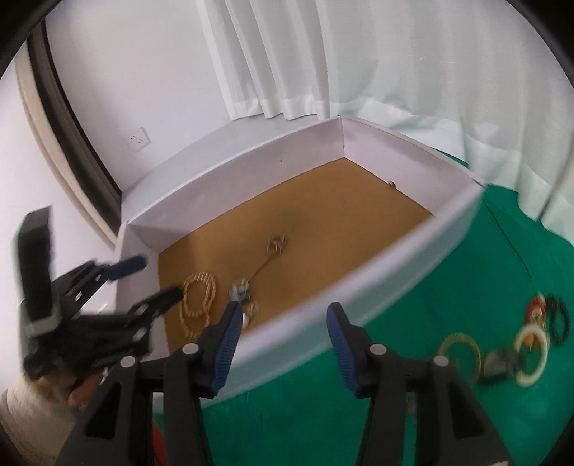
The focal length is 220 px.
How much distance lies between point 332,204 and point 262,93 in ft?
2.242

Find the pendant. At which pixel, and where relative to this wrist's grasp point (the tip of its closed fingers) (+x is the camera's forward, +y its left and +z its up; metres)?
(242, 289), offset (0.134, 0.051, -0.014)

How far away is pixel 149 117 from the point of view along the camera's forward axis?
2.237 ft

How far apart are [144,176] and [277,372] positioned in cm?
84.6

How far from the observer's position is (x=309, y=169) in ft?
1.293

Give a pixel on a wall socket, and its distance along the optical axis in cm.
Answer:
[139,139], 70.7 cm

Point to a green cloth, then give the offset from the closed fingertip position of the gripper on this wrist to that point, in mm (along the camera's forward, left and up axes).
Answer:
(413, 287), offset (95, -149, -9)

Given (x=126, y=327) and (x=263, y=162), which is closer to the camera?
(x=126, y=327)

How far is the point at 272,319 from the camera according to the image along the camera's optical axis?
233 millimetres

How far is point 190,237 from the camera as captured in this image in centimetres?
35.3

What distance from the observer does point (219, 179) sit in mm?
327

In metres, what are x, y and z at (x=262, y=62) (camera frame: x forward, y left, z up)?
(0.614, 0.083, 0.695)

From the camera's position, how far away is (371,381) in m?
0.064

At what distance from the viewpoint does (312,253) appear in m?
0.282

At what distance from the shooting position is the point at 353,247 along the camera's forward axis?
27.5 centimetres

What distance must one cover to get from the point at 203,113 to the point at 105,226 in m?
0.633

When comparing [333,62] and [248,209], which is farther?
[333,62]

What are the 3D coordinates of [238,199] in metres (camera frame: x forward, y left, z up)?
(0.368, 0.079, 0.083)

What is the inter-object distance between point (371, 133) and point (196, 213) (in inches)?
12.32

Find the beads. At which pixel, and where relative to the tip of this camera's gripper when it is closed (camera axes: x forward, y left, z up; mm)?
[199, 301], offset (136, 110, -33)
